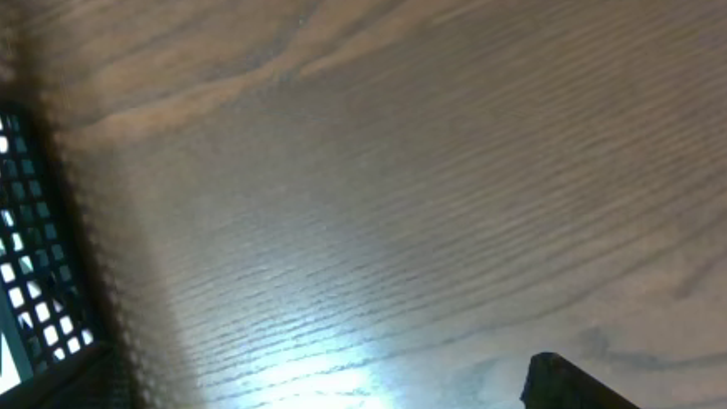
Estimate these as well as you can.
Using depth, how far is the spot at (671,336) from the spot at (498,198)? 117 millimeters
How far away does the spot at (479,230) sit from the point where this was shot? 295 millimeters
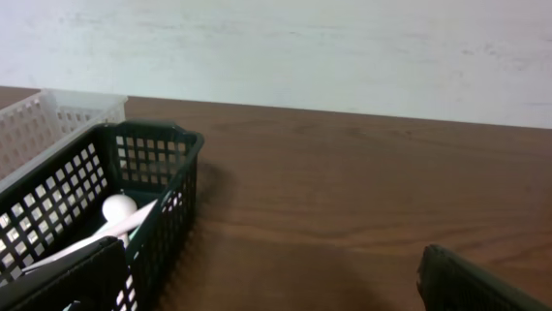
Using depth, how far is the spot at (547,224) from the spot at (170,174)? 440 millimeters
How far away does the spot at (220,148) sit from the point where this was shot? 478 millimeters
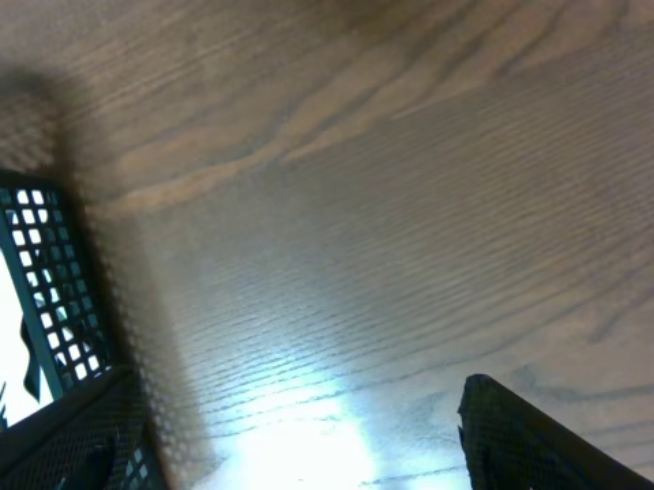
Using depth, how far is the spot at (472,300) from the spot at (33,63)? 343 millimeters
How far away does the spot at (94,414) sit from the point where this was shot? 72 millimeters
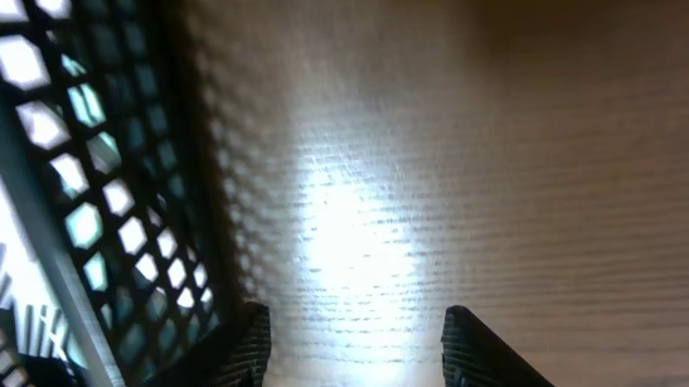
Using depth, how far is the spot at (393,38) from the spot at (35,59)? 99 millimeters
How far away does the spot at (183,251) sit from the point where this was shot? 143 millimeters
